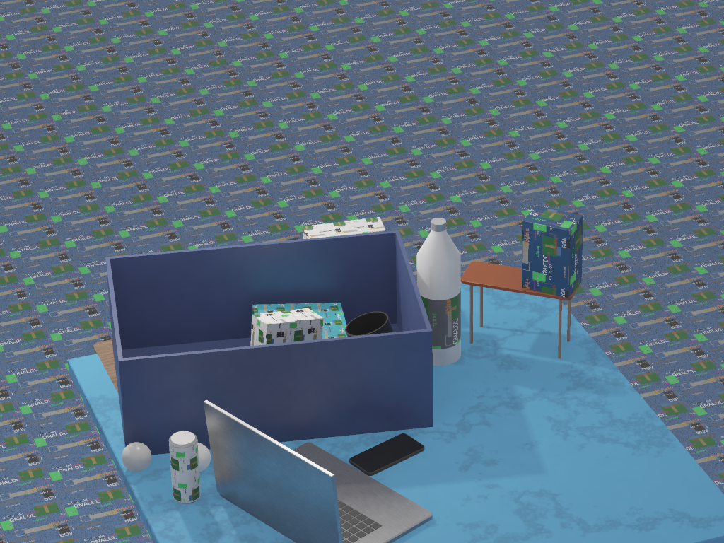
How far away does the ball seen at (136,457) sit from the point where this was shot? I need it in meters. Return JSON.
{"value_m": 4.90}

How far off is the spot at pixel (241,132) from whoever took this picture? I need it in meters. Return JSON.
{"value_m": 7.85}

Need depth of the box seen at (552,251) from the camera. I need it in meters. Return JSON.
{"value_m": 5.13}

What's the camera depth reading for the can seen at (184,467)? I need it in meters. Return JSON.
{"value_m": 4.79}

